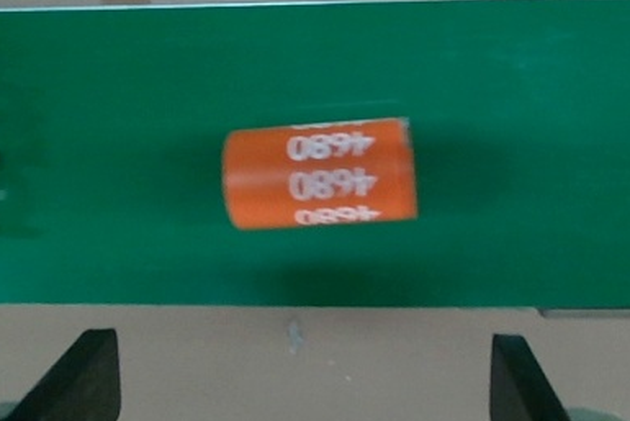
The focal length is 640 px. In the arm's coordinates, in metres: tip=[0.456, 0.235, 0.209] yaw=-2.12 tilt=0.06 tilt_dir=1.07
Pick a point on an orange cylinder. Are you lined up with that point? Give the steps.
Orange cylinder: at (321, 174)
Spot straight below the gripper: (340, 227)
Error right in the image ≈ -0.007 m
Error up in the image ≈ 0.024 m
Image right, in the arm's axes = (cos(yaw), sin(yaw)) = (cos(-2.12), sin(-2.12)) = (-0.522, -0.853)
Image up, in the arm's axes = (-sin(yaw), cos(yaw)) = (0.853, -0.522)
Move = error right × image right + error up × image up = -0.007 × (-0.522, -0.853) + 0.024 × (0.853, -0.522) = (0.024, -0.007) m
Target = tip + move = (0.456, 0.235) + (0.024, -0.007) = (0.480, 0.228) m
Length of the move = √(0.024² + (-0.007)²) = 0.025 m
Lined up (within 0.02 m)? 0.025 ≥ 0.02, so no
